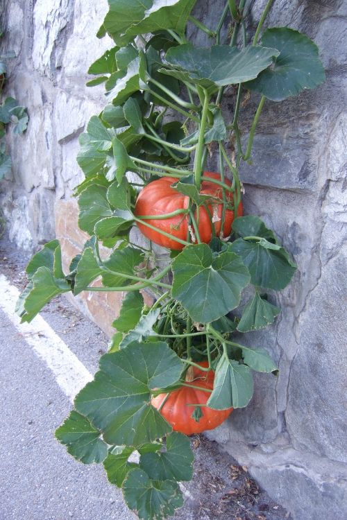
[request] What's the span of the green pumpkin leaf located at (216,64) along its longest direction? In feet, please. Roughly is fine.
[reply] approx. 1 ft
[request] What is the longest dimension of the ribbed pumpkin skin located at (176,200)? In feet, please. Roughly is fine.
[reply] approx. 1 ft
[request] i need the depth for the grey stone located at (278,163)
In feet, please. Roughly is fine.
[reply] approx. 6 ft
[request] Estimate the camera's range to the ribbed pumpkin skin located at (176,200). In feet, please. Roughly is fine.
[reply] approx. 6 ft
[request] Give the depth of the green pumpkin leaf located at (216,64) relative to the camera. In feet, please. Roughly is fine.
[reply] approx. 5 ft
